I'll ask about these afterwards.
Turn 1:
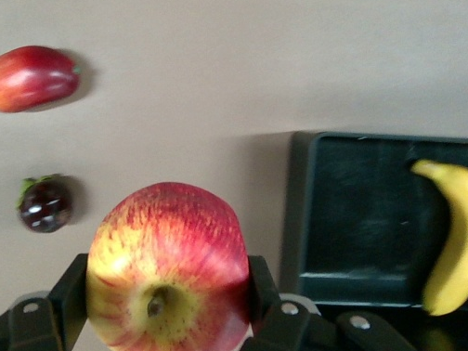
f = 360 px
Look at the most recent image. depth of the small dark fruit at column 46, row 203 Approx. 15.4 inches.
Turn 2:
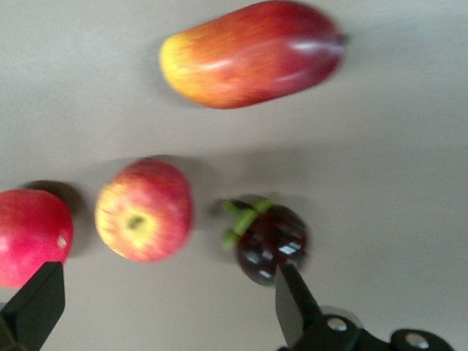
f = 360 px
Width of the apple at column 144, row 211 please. Approx. 2.9 inches.
